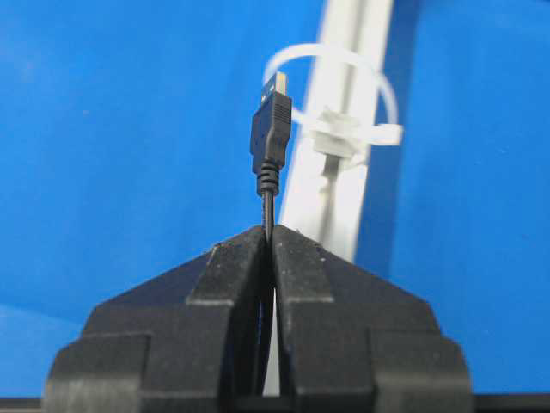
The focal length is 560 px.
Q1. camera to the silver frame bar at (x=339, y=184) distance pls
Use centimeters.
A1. 22.9

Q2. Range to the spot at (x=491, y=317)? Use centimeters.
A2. 23.7

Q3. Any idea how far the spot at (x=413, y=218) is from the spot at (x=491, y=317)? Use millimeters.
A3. 54

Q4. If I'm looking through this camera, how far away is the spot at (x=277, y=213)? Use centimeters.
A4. 24.8

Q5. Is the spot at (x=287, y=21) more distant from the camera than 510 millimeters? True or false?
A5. False.

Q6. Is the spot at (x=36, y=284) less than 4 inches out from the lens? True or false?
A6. False.

